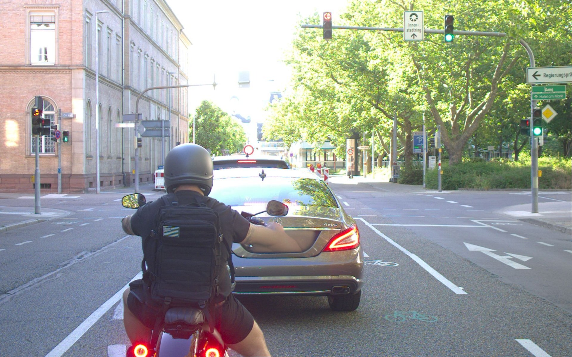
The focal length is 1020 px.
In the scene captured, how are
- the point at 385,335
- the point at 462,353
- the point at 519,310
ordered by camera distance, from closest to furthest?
the point at 462,353 → the point at 385,335 → the point at 519,310

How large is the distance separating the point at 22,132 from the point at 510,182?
24608mm

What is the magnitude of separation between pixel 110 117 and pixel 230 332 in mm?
49651

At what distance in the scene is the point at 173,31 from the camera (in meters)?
79.7

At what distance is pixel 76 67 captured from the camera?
48229 millimetres

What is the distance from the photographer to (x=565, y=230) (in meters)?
24.3

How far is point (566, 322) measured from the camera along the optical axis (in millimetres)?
9932

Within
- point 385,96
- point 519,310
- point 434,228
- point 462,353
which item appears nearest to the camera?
point 462,353

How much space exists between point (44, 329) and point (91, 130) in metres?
39.7

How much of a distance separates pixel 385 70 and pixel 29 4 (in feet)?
92.4

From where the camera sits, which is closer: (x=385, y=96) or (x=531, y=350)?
(x=531, y=350)

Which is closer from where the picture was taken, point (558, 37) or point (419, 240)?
point (419, 240)

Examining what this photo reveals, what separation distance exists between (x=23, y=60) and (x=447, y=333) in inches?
1656

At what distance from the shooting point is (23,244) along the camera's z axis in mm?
19460

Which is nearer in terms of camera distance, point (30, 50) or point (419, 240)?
point (419, 240)

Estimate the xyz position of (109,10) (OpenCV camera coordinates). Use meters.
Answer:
(-8.33, -7.78, 48.55)

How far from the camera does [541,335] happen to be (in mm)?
9119

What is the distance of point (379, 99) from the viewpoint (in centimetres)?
7177

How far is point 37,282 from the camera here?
43.8ft

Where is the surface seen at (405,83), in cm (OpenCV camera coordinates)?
(704, -528, 5899)

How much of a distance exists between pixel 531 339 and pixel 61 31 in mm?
42564

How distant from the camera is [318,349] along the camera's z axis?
27.4 ft

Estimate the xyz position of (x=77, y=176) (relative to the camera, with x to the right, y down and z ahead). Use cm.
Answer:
(-976, 6, 4833)
